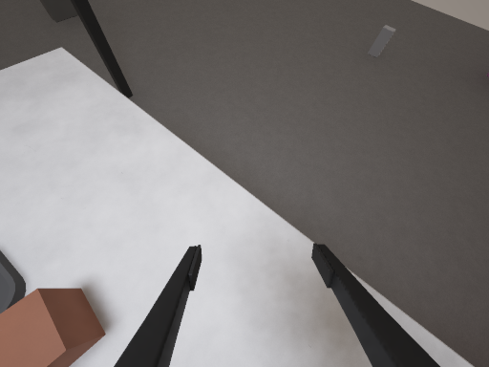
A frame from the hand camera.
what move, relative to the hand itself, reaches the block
The fingertips will meet the block after a gripper-frame move of 149 millimeters to the left, 74 millimeters down and 13 millimeters forward.
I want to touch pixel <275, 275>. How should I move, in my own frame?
To bring the fingertips to pixel <275, 275>, the gripper must move 30 millimeters to the right, 97 millimeters down and 83 millimeters forward.
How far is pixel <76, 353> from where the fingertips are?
Pixel <76, 353> lies roughly 183 millimeters from the fingertips.
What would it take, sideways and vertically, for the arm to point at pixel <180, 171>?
To aim the arm at pixel <180, 171>, jog it 90 millimeters to the left and 0 millimeters up.
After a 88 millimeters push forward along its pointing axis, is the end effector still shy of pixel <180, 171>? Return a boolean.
True
